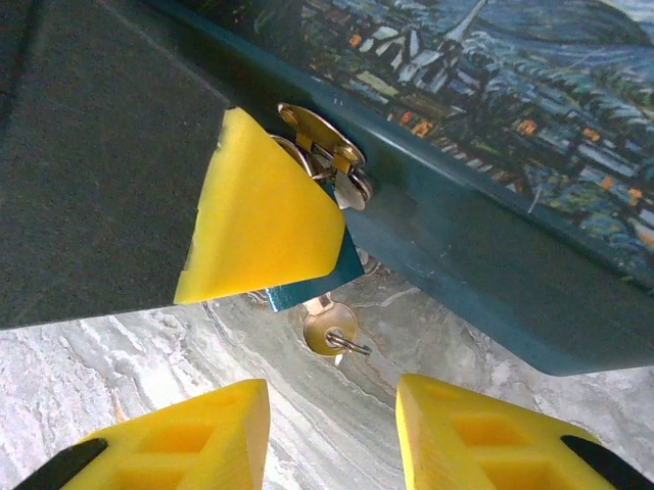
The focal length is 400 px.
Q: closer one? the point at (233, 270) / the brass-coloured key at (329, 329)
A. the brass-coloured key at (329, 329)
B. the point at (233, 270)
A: B. the point at (233, 270)
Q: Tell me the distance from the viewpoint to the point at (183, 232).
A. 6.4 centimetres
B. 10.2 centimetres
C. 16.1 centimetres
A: A. 6.4 centimetres
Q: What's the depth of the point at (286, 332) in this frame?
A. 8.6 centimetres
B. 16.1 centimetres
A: B. 16.1 centimetres
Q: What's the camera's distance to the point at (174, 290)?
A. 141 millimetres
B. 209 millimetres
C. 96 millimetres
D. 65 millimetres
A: D. 65 millimetres
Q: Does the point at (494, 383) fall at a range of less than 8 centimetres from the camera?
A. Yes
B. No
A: B. No
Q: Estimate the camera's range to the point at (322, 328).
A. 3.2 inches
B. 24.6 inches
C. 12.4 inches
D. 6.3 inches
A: D. 6.3 inches
